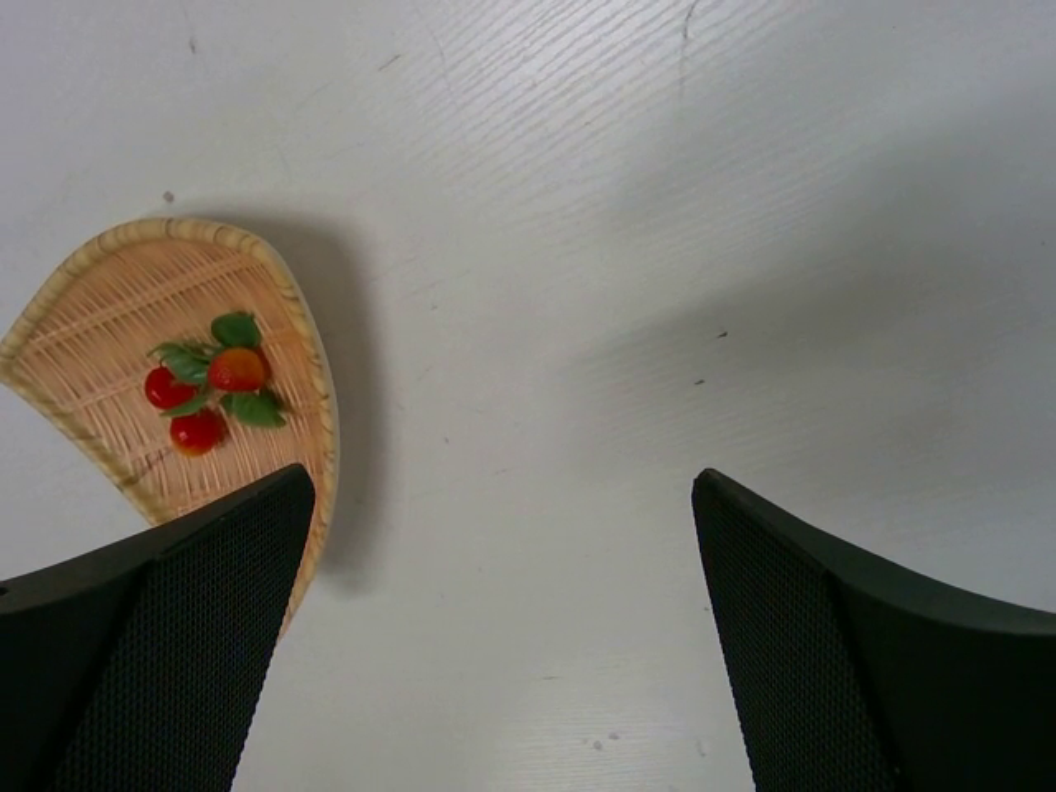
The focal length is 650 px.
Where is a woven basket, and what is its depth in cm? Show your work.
Location: (149, 284)
Edges: (73, 254), (334, 502)
Size in the image = √((334 − 73)² + (502 − 254)²) = 360 px
Real size ≈ 17.8 cm
Depth = focal length × real size ÷ size in the image = 650 × 17.8 ÷ 360 = 32.1 cm
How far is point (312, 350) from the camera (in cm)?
27.3
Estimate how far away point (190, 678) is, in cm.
9.5
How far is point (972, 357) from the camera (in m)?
0.22
